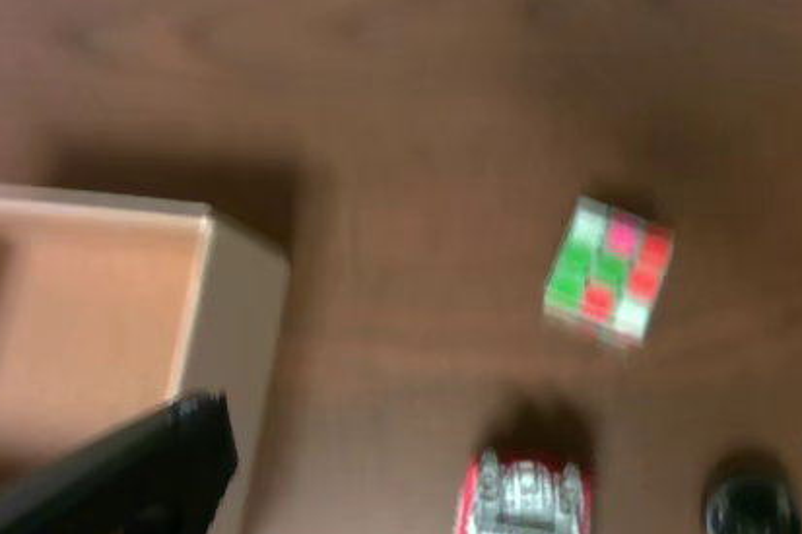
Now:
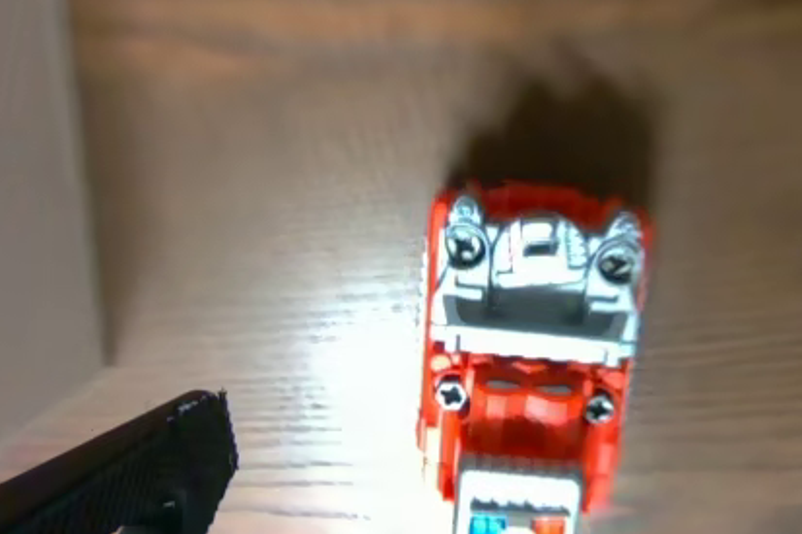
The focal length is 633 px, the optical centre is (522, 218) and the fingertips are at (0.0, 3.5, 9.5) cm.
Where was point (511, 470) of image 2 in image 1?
out of view
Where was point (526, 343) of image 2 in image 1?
out of view
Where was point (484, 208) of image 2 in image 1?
[499, 466]
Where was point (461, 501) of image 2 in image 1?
out of view
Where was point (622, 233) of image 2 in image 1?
[572, 482]
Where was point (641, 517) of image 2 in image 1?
out of view
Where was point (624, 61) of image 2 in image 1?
[580, 394]
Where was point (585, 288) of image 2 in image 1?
[552, 514]
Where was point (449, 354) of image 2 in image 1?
out of view
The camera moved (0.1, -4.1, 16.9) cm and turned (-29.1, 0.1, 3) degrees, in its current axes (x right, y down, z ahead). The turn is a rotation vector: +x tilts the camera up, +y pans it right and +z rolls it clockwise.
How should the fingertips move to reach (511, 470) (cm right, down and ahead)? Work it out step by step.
Same point in image 1: out of view, so can't triangulate
Depth by eye ≈ 15.2 cm
Right of the camera = (x - centre x) · depth / focal length = (511 - 522) · 15.2 / 633 = -0.3 cm
Down from the camera = (y - centre y) · depth / focal length = (470 - 218) · 15.2 / 633 = 6.1 cm
From the fingertips = (right, down, depth) - fingertips = (-0.3, 6.1, 15.2) - (0.0, 3.5, 9.5) = (-0.3, 2.6, 5.7) cm
Between the fingers? no
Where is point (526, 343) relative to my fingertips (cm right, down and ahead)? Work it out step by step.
Same point in image 1: out of view, so can't triangulate
Depth by eye ≈ 16.2 cm
Right of the camera = (x - centre x) · depth / focal length = (526 - 522) · 16.2 / 633 = 0.1 cm
Down from the camera = (y - centre y) · depth / focal length = (343 - 218) · 16.2 / 633 = 3.2 cm
From the fingertips = (right, down, depth) - fingertips = (0.1, 3.2, 16.2) - (0.0, 3.5, 9.5) = (0.1, -0.3, 6.7) cm
Between the fingers? no
